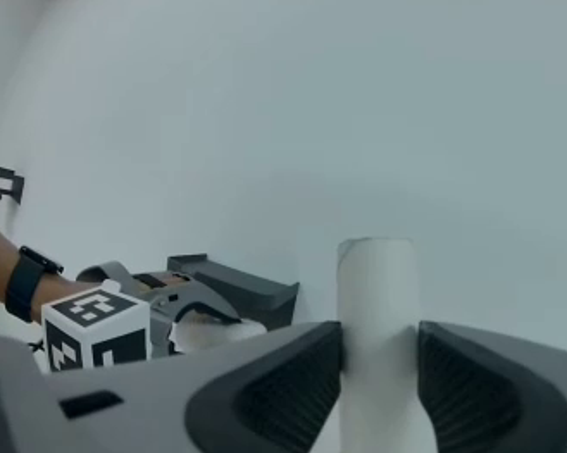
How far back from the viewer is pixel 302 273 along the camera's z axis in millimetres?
392

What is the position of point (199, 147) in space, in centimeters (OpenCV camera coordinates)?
(-15.9, -13.9, 48.0)

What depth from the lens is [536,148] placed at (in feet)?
0.81

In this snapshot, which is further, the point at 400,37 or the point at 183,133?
the point at 183,133

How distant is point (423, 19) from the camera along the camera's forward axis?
322mm

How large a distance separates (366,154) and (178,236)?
14.11 inches

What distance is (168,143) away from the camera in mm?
513

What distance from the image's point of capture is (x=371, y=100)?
1.170 feet

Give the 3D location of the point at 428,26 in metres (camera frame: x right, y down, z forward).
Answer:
(0.226, -0.350, 0.318)

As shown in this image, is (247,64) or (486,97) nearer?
(486,97)

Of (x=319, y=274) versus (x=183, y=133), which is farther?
(x=183, y=133)

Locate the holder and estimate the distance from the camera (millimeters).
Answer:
(236, 285), 339 millimeters

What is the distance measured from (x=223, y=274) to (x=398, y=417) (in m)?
0.30

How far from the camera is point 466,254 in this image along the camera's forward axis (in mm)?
297

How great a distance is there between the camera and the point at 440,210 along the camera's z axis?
0.31 m

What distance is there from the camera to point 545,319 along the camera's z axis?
9.55 inches

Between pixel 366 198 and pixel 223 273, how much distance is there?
0.23 m

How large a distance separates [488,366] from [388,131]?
358 millimetres
